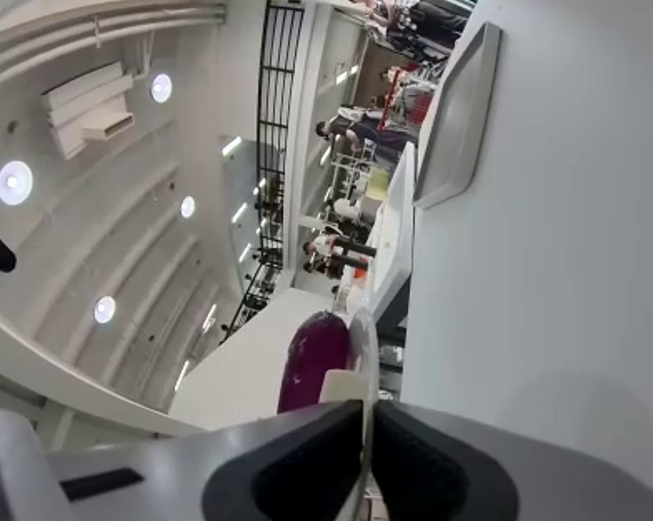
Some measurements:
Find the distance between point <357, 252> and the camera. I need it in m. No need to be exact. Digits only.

1.05

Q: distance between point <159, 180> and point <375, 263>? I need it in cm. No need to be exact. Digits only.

542

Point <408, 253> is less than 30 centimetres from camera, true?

no

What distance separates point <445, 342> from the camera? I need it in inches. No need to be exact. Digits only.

12

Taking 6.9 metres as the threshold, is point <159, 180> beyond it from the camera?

no

